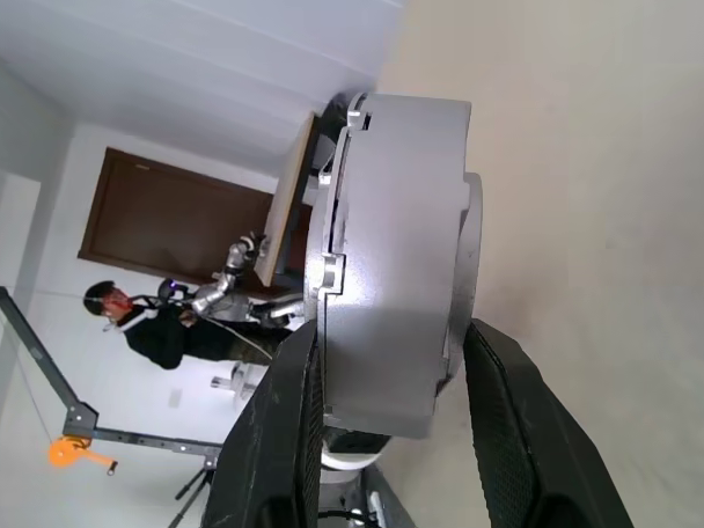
Question: I'd like the distance from the camera to the housing seen at (393,290). Answer in inches.
Answer: Maybe 3.5 in.

Question: At what distance from the camera does point (391,341) appear (inches)?
Answer: Maybe 3.6 in.

Question: Report the point-to-point distance between the housing seen at (393,290) and point (407,387). Answer in inches.
Answer: It's about 0.8 in.

Question: how far is point (272,426) from point (385,175) in real life
Answer in inches.
Answer: About 2.1 in, straight-line.

Question: Find the real distance, not the image one, between point (334,209) and point (649,423). Answer in inches.
Answer: Close to 6.3 in.

